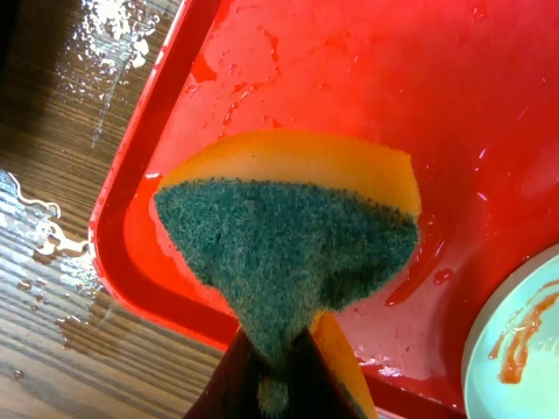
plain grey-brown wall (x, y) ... plain grey-brown wall not visible
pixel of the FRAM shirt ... no FRAM shirt visible
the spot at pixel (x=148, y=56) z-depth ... 18.8 centimeters
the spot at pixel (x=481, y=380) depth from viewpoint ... 25.3 centimeters
